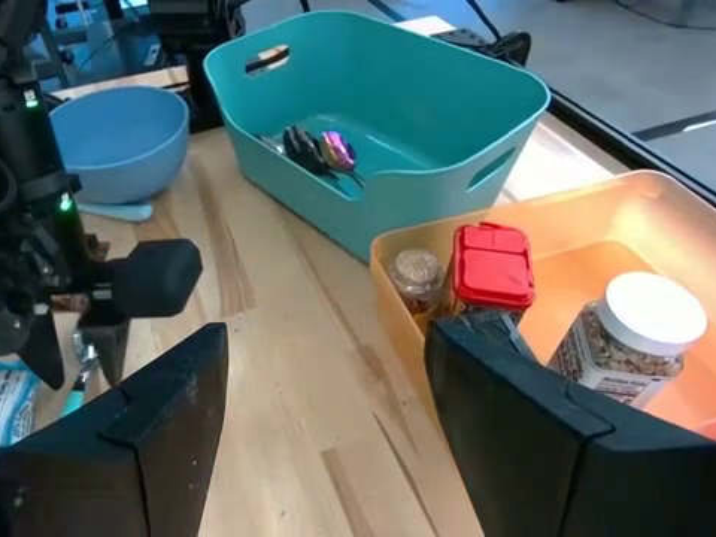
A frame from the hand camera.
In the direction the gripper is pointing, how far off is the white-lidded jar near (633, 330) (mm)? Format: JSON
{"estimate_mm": 115}
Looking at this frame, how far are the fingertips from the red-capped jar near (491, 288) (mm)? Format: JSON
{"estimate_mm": 211}
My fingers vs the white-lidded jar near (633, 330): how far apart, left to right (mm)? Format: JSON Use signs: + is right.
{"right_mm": 158}
